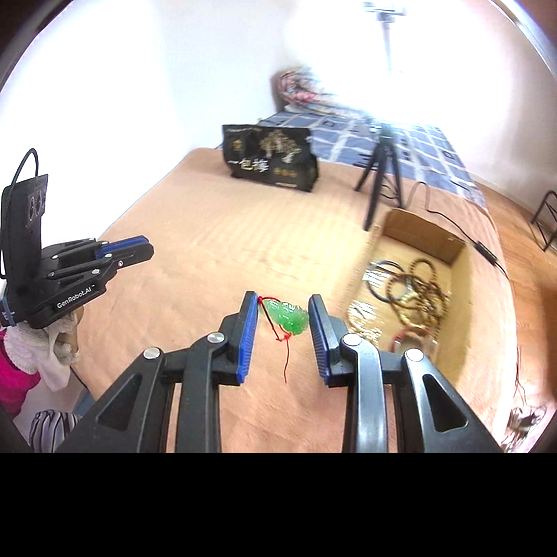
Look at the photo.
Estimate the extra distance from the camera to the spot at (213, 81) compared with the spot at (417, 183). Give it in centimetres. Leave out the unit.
12.8
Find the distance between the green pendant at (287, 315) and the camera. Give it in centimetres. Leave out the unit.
12.3
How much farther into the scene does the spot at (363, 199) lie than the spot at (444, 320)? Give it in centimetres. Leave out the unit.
21.5
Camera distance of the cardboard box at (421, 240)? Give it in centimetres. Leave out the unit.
31.9
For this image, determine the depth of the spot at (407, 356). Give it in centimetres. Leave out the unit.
6.4
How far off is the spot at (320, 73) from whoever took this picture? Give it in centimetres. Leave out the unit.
81.1
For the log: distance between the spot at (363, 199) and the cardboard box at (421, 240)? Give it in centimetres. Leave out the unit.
17.3
